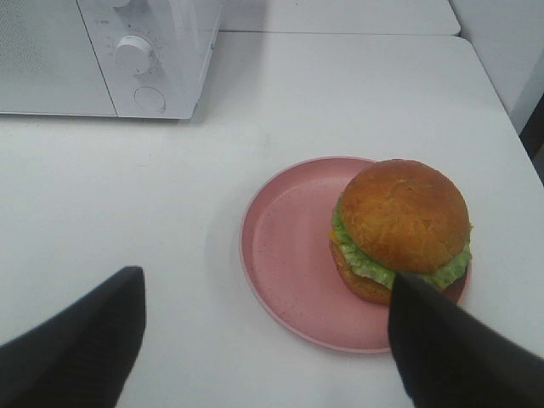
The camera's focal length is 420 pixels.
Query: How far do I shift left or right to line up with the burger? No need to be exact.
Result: Right: 10 cm
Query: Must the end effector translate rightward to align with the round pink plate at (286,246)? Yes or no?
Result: Yes
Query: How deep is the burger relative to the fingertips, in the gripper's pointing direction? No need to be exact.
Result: About 18 cm
